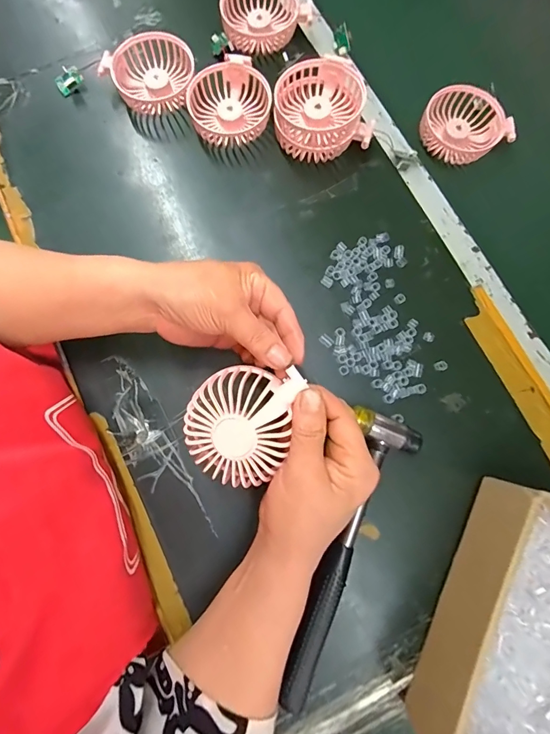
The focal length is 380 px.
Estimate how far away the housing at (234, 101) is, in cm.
42.2
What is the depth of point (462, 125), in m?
0.43
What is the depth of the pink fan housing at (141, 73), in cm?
43.1
